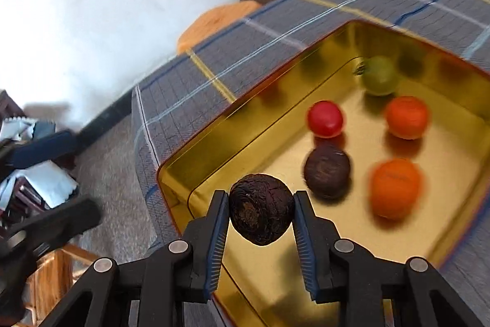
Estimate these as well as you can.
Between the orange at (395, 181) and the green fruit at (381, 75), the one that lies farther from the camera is the green fruit.
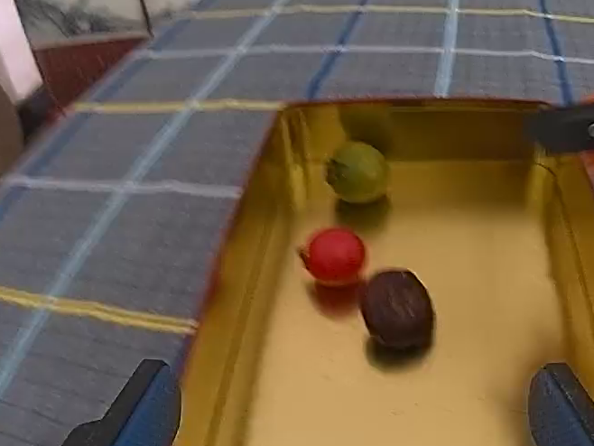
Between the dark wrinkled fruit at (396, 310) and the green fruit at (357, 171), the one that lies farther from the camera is the green fruit.
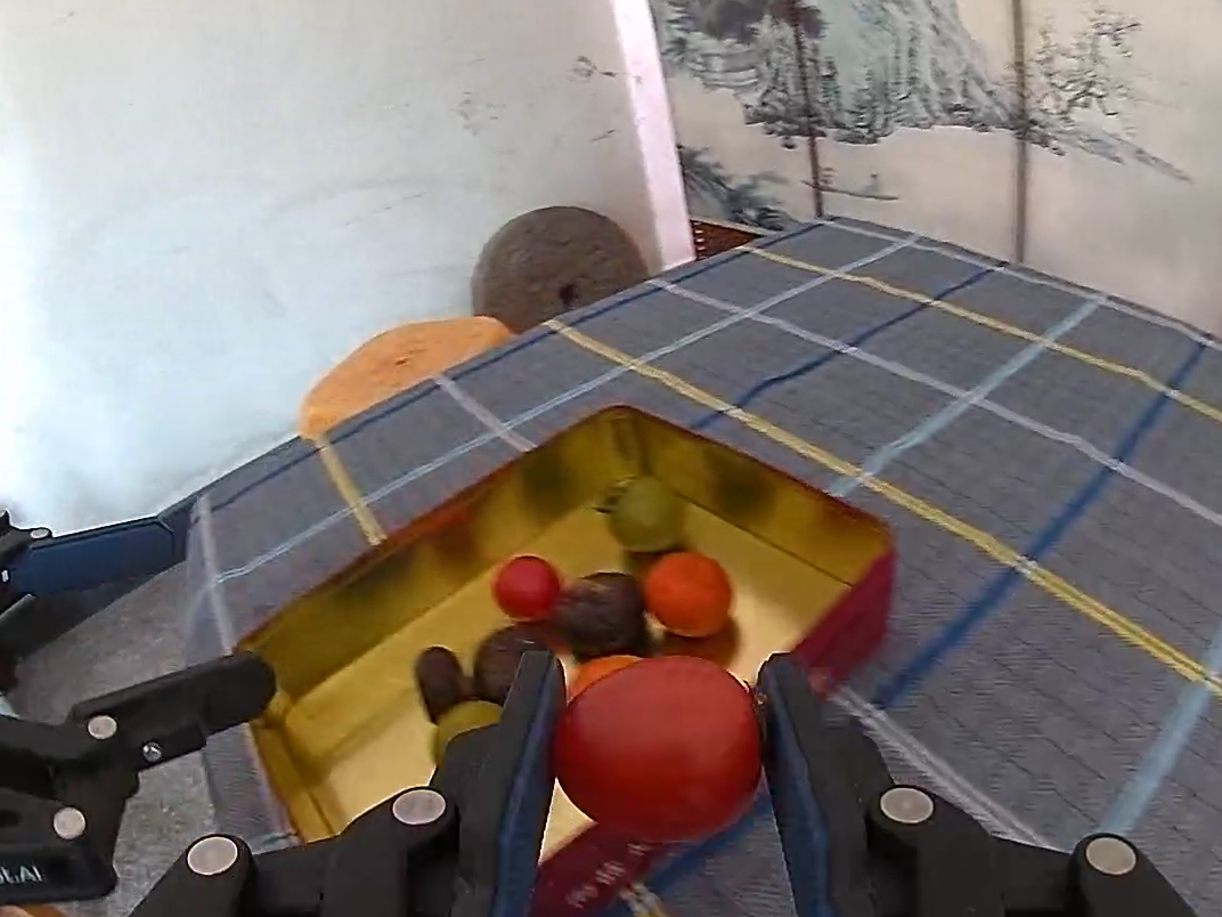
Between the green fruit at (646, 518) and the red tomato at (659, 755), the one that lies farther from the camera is the green fruit.
